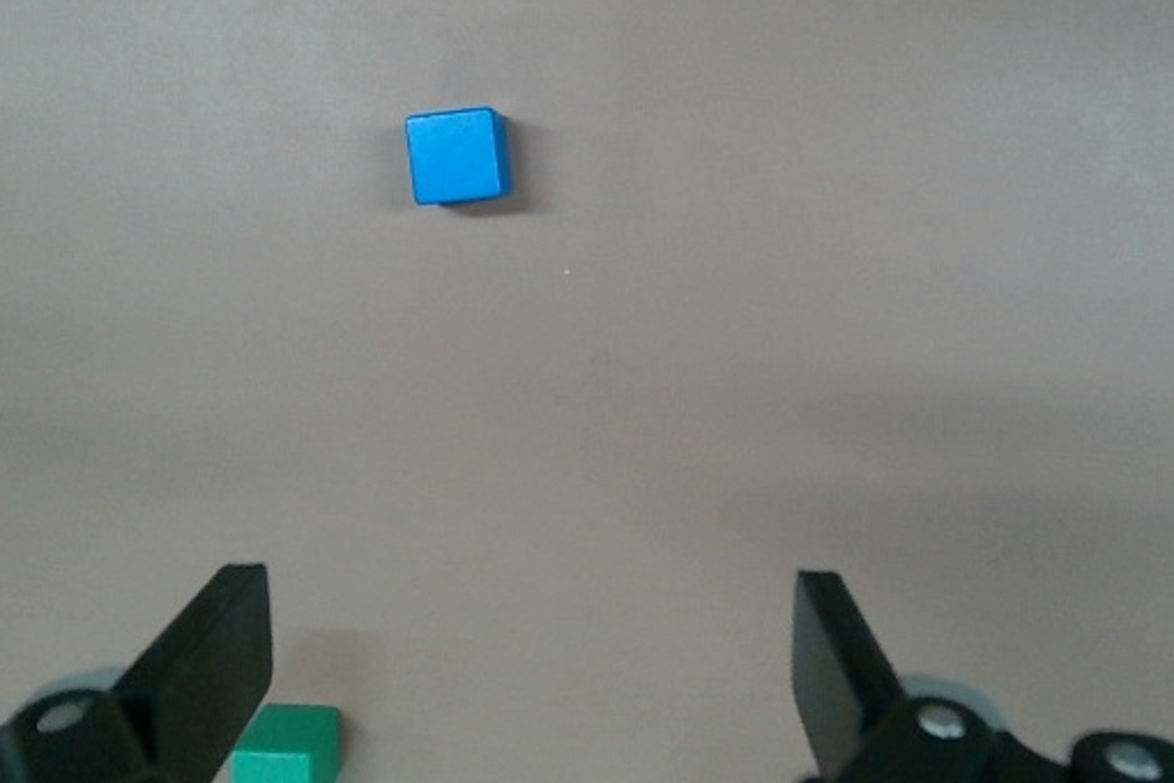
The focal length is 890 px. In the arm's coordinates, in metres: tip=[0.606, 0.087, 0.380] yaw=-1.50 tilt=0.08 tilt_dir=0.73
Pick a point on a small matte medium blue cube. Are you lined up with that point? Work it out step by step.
Small matte medium blue cube: at (459, 148)
Spot straight below the gripper: (606, 331)
Error right in the image ≈ -0.078 m
Error up in the image ≈ 0.109 m
Image right, in the arm's axes = (cos(yaw), sin(yaw)) = (cos(-1.50), sin(-1.50)) = (0.071, -0.997)
Image up, in the arm's axes = (-sin(yaw), cos(yaw)) = (0.997, 0.071)
Move = error right × image right + error up × image up = -0.078 × (0.071, -0.997) + 0.109 × (0.997, 0.071) = (0.103, 0.086) m
Target = tip + move = (0.606, 0.087) + (0.103, 0.086) = (0.709, 0.173) m
Distance to move = √(0.103² + 0.086²) = 0.134 m
Lined up (within 0.02 m)? 0.134 ≥ 0.02, so no
